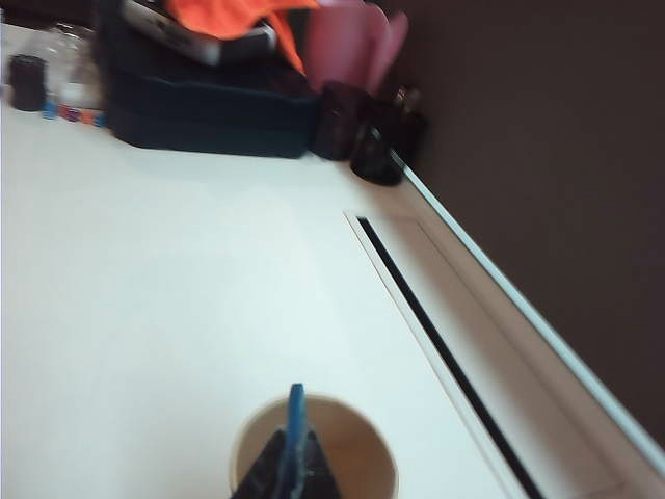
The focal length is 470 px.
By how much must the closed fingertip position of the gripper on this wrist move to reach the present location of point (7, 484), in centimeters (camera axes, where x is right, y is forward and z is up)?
(-16.6, 15.1, -8.8)

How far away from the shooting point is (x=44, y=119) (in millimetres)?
576

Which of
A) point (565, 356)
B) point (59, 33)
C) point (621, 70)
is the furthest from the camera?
point (59, 33)

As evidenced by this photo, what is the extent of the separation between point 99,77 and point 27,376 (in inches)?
17.50

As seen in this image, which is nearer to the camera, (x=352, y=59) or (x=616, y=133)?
(x=616, y=133)

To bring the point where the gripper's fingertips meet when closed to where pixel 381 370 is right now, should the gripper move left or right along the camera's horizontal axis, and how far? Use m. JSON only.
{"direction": "right", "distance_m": 0.045}

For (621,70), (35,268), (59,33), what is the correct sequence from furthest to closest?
(59,33) → (621,70) → (35,268)

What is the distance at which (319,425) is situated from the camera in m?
0.249

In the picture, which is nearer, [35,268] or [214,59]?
[35,268]

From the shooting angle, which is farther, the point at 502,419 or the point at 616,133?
the point at 616,133

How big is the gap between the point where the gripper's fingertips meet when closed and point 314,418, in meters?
0.160

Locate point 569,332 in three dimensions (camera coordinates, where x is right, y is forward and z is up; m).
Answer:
(0.225, 0.463, -0.082)

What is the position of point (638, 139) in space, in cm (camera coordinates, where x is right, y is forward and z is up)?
(25.4, 40.2, 9.2)

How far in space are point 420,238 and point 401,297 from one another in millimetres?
140

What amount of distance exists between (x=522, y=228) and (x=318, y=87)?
1.386 ft

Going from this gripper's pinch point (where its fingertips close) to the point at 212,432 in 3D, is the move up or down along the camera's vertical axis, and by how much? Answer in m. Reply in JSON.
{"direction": "down", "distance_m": 0.082}

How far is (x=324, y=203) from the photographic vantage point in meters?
0.614

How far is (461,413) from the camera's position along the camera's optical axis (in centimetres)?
38.2

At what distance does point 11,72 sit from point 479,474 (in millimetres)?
634

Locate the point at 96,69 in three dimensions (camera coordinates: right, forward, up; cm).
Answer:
(-33.6, 65.9, 24.8)

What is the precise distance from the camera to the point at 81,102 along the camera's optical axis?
1.964ft

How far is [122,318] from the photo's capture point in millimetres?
363

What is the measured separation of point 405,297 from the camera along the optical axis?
1.608 feet

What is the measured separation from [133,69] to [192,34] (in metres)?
0.102

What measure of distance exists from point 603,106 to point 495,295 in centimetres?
22.3

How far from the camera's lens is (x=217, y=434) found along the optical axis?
0.307 m

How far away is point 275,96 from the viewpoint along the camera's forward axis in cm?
62.2
